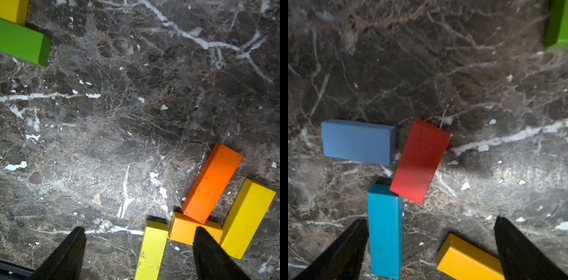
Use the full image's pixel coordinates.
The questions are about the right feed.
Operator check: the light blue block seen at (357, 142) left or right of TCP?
Left, that's it.
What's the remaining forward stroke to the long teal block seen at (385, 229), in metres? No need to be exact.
0.03 m more.
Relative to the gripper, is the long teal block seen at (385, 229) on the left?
Yes
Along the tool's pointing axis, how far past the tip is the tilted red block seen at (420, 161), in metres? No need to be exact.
0.04 m forward.
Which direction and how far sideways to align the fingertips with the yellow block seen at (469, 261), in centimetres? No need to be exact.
Around 4 cm to the right.
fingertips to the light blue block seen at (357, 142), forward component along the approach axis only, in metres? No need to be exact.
Around 0.05 m to go.
